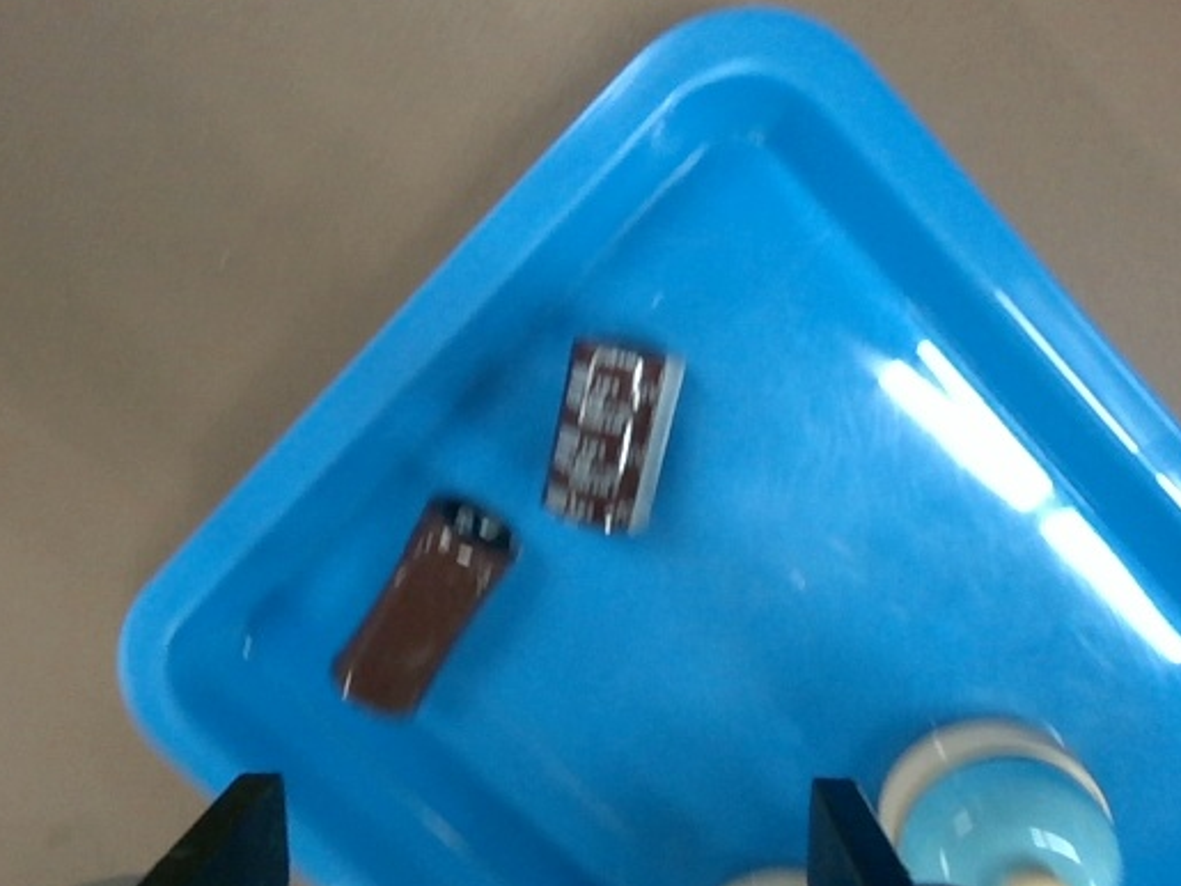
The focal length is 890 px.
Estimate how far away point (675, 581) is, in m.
0.260
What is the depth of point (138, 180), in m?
0.245
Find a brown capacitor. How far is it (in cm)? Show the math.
Pixel: (423, 607)
Edges: (367, 705), (483, 509)
Apparent size = √((483 − 367)² + (705 − 509)²) = 228 px
Physical size ≈ 6.3 cm
Depth = focal length × physical size / apparent size = 890 × 6.3 / 228 = 24.6 cm
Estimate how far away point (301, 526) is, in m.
0.246
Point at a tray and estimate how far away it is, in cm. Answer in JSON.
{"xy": [897, 503], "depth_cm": 24.9}
